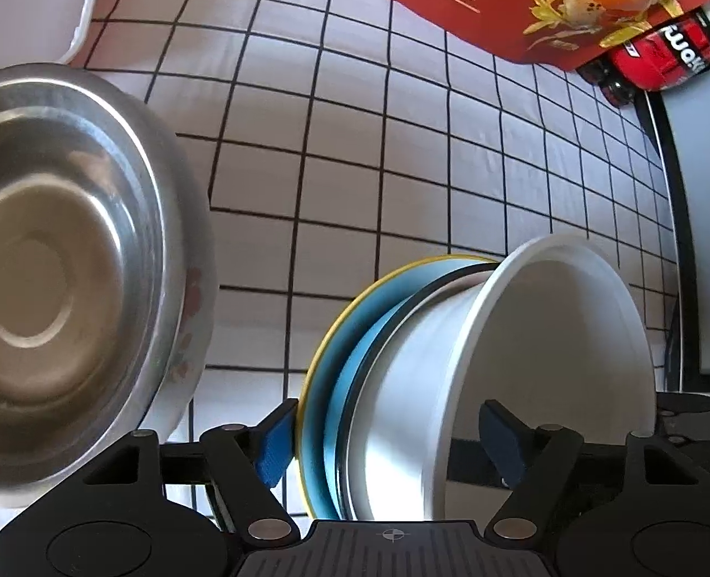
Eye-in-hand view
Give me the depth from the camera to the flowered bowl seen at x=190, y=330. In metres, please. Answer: approximately 0.148 meters
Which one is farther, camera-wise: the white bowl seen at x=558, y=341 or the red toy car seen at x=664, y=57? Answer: the red toy car
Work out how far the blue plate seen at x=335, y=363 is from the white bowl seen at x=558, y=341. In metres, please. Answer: approximately 0.106 meters
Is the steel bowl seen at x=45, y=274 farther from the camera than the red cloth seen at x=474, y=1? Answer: nope
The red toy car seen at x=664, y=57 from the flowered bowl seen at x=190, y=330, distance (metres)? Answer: approximately 0.426 meters
